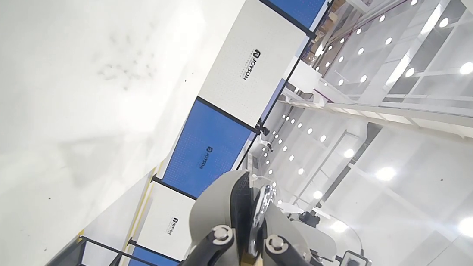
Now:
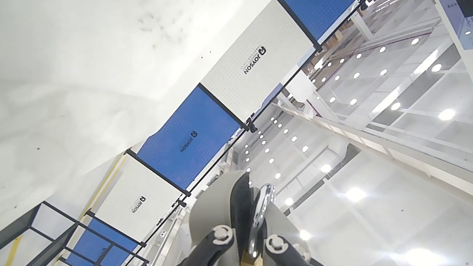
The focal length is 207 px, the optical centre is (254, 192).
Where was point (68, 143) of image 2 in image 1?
[77, 188]
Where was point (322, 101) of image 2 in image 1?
[330, 86]
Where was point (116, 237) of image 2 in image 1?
[159, 260]
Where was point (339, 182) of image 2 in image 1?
[366, 164]
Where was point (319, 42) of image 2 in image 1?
[312, 29]
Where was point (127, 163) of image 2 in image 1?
[155, 189]
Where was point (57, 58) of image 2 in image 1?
[36, 126]
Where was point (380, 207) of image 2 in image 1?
[416, 181]
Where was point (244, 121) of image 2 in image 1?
[254, 125]
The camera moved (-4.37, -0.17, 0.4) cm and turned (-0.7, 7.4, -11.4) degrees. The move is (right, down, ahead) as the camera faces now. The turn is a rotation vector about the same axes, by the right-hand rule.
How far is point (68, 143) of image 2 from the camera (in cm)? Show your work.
Match in image 1: (77, 188)
Lens distortion: too large to triangulate
Estimated depth ≈ 21.1 cm
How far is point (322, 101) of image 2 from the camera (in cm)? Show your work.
Match in image 1: (330, 86)
Lens distortion: small
Without the rotation = (330, 86) rotated by (0.7, -7.4, 11.4) degrees = (320, 101)
Parallax in x = 320 - 322 = -2 px, too small to triangulate
Estimated depth ≈ 1094.0 cm
